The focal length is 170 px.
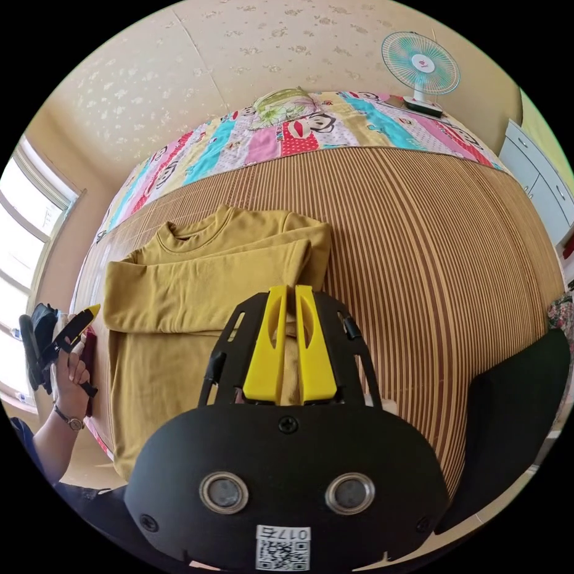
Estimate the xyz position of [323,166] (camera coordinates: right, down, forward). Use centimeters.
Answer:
(8.5, -28.2, 34.3)

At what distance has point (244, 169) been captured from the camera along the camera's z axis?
0.411m

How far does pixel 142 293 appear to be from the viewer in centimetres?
29.7

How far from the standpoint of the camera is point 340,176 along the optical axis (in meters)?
0.318

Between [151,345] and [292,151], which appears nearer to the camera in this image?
[151,345]

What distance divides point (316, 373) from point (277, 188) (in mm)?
381

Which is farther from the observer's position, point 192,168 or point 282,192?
point 192,168

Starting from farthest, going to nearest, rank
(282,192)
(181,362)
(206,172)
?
1. (206,172)
2. (282,192)
3. (181,362)

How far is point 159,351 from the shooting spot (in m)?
0.262

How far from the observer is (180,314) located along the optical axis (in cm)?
26.1

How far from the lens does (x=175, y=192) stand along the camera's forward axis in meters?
0.464

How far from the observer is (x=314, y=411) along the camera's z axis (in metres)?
0.047

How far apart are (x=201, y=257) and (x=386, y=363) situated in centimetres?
35.4

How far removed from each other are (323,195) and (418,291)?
0.243m

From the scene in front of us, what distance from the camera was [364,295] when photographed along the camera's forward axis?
23.0cm

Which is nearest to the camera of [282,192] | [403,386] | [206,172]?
[403,386]

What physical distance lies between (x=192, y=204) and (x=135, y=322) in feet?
1.100

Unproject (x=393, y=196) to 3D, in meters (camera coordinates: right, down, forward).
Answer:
(0.208, -0.179, 0.276)

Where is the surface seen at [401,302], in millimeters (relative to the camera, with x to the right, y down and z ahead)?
(163, 21, 214)

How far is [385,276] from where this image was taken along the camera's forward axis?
232 mm

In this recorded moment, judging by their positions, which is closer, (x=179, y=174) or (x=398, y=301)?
(x=398, y=301)

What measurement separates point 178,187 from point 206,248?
0.370 m

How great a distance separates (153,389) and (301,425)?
357mm
